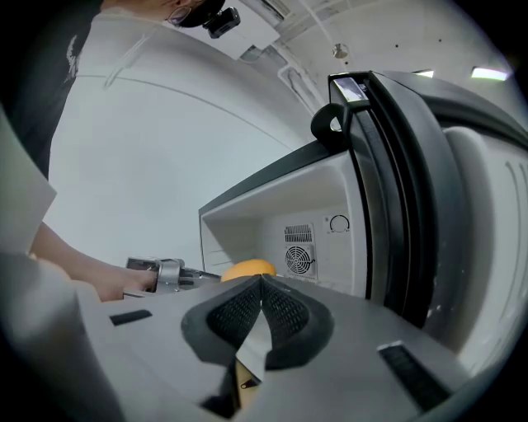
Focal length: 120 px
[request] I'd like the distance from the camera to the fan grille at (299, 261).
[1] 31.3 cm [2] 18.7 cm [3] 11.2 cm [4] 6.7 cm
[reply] 1
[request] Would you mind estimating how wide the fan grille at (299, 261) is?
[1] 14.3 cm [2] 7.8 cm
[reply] 2
